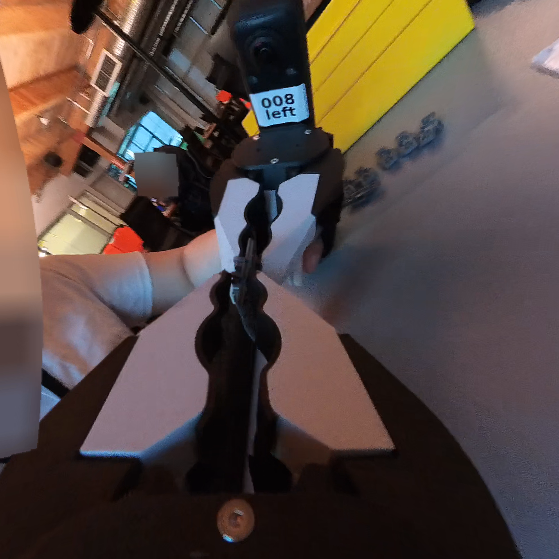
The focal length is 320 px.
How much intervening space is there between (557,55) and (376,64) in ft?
0.530

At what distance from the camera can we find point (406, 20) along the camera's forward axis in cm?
32.9

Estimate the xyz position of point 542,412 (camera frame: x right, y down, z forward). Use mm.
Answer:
(96, 50, 127)

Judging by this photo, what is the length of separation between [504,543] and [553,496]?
0.085 metres

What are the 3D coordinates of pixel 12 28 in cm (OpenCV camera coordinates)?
(-315.7, -294.3, 355.4)

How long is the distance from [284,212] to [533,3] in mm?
277

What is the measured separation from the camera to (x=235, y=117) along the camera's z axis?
4834 mm

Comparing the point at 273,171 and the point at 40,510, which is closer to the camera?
the point at 40,510

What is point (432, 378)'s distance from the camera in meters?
0.164

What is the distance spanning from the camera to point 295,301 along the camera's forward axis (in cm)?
11.2

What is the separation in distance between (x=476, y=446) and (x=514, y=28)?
326 millimetres

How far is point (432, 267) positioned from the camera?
0.677ft

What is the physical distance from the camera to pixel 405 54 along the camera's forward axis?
1.142 feet

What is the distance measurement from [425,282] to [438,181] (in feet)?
0.293

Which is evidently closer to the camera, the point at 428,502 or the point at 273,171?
the point at 428,502

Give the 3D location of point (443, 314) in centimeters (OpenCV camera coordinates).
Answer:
(8.6, 2.0, 18.2)

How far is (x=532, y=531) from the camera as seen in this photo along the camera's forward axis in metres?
0.110

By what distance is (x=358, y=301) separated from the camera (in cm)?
23.8

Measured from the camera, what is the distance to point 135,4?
504.3 cm

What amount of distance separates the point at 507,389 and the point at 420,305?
6.5cm
